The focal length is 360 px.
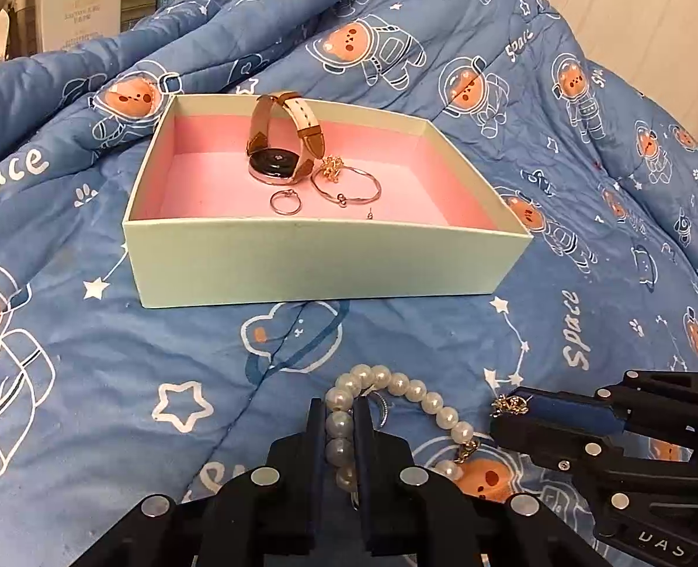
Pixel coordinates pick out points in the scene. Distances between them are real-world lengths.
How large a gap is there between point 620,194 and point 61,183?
2.233 feet

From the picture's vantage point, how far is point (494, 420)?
13.6 cm

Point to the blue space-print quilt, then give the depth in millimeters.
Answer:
(51, 331), 112 millimeters

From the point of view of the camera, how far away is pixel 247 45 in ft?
0.81

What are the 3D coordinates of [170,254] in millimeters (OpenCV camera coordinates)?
(-68, -12, 125)

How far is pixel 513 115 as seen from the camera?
37.8 centimetres

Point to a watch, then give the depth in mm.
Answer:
(278, 156), 238 mm

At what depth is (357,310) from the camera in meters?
0.18

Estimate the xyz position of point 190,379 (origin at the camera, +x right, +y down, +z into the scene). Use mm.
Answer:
(-62, 37, 126)

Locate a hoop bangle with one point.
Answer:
[347, 187]

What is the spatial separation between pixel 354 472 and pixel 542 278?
207mm

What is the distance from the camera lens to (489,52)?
1.063ft

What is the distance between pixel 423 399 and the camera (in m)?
0.14

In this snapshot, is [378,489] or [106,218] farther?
[106,218]

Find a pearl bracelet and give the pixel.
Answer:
[417, 390]

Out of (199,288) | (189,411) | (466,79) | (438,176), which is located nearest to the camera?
(189,411)

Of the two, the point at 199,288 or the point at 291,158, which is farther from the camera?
the point at 291,158

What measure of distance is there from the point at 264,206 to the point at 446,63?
26.7cm

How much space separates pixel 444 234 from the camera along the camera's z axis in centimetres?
15.9

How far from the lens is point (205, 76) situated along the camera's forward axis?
235 mm

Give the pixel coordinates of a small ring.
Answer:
(284,201)

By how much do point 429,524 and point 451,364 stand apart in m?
0.12
